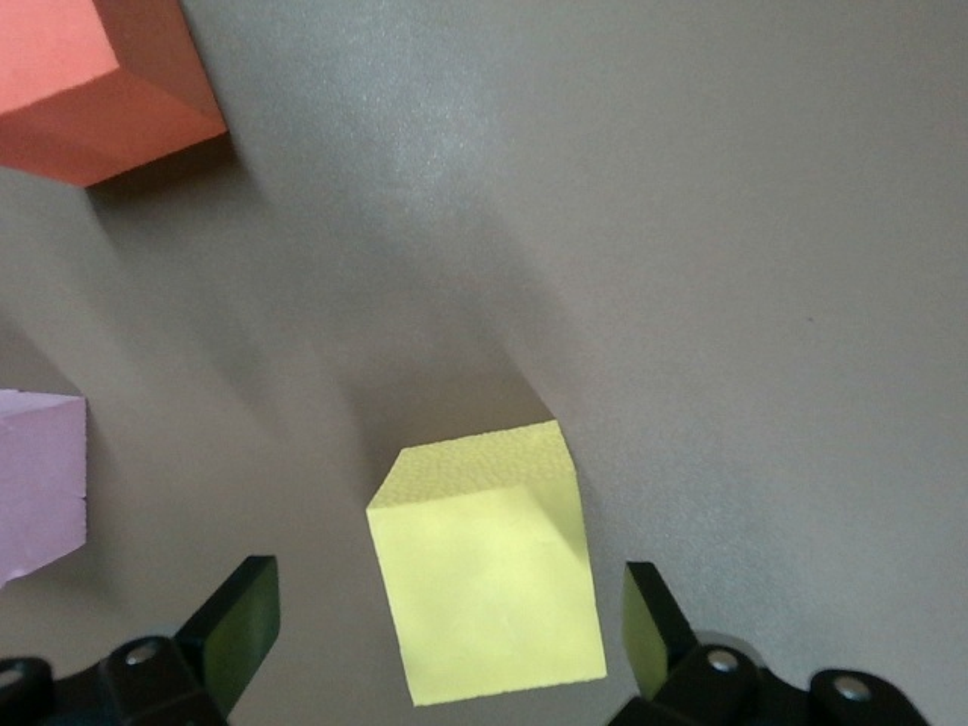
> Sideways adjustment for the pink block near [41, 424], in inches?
5.8 in left
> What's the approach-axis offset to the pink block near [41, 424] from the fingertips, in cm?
about 4.5 cm
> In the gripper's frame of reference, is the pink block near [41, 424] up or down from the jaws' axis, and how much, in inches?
1.5 in up
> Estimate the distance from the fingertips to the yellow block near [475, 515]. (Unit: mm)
about 23 mm
